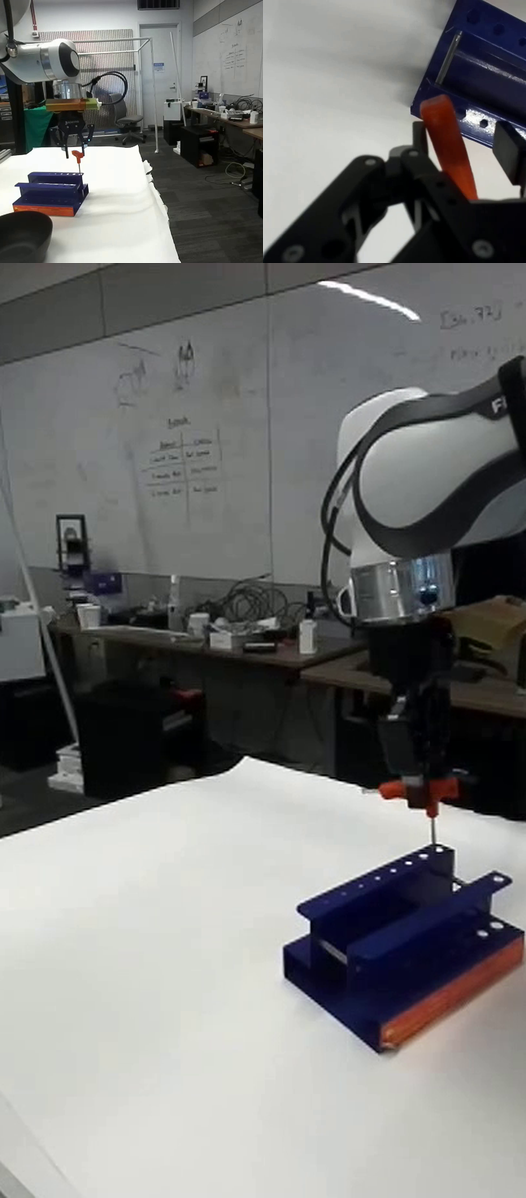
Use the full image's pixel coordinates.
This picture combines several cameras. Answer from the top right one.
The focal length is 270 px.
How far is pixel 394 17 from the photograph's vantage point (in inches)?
11.25

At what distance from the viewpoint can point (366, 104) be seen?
0.31 meters

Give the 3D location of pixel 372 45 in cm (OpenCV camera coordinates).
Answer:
(-2.4, -9.3, 29.6)

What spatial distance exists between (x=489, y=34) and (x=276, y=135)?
0.853ft

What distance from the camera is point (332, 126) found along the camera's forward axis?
32.0cm

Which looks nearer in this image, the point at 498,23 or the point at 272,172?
the point at 498,23

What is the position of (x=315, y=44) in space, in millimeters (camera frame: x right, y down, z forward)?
(-84, -94, 301)

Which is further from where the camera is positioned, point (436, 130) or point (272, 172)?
point (272, 172)

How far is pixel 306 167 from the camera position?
0.34 meters

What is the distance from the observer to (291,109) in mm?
322

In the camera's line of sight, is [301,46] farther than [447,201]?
Yes

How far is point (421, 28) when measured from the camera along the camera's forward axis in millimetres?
285

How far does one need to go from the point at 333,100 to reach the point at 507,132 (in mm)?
219

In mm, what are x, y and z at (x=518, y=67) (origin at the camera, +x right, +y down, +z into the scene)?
(128, -67, 267)

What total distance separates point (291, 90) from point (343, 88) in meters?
0.06

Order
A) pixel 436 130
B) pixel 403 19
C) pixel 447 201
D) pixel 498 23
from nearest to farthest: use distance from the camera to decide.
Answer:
pixel 447 201 → pixel 436 130 → pixel 498 23 → pixel 403 19

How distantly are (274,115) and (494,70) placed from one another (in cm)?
25.2

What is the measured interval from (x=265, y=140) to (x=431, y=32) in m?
0.23

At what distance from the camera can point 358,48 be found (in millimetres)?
298

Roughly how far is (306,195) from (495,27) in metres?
0.29

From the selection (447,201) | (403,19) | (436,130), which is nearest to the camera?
(447,201)

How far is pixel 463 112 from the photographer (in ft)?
0.79

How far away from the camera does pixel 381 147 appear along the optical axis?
12.39 inches
